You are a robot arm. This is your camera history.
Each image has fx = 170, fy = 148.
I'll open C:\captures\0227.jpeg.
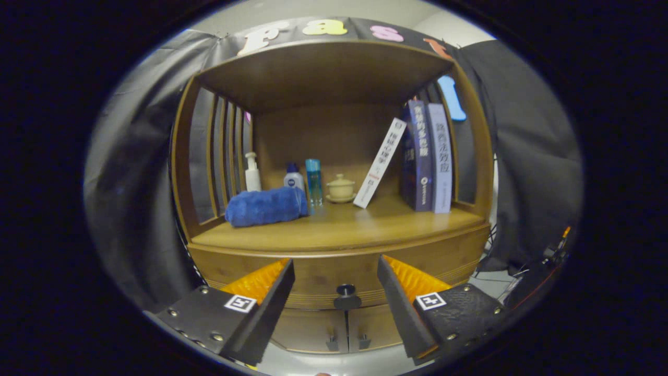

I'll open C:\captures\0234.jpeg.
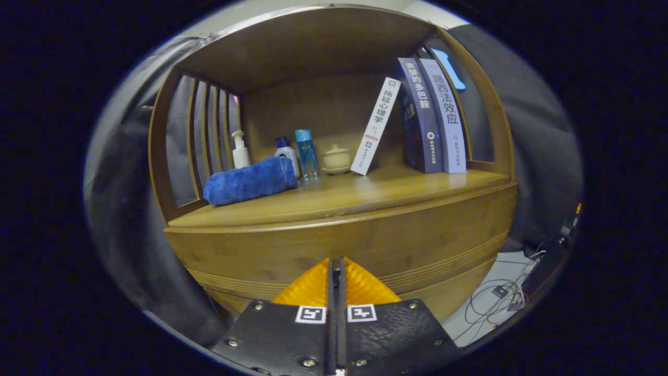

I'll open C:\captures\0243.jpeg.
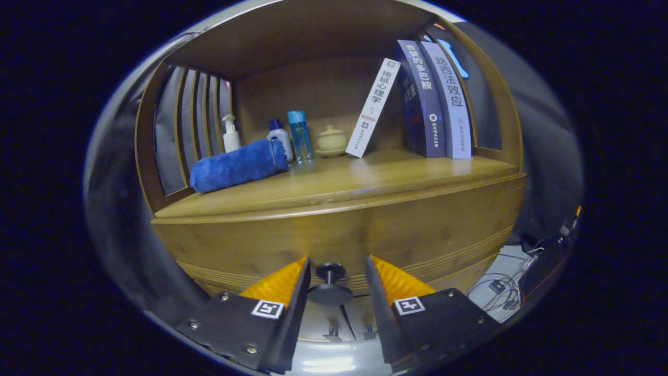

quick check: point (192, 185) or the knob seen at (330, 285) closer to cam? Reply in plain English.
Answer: That's the knob seen at (330, 285).
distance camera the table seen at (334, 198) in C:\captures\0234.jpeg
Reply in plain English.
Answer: Around 19.5 centimetres.
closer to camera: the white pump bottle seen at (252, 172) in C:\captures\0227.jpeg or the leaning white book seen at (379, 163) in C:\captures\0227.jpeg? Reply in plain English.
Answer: The leaning white book.
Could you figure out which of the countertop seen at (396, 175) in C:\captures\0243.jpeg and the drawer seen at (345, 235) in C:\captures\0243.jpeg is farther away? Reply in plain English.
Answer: That's the countertop.
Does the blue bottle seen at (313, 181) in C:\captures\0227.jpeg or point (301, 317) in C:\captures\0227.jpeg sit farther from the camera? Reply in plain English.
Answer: The blue bottle seen at (313, 181) in C:\captures\0227.jpeg lies farther out.
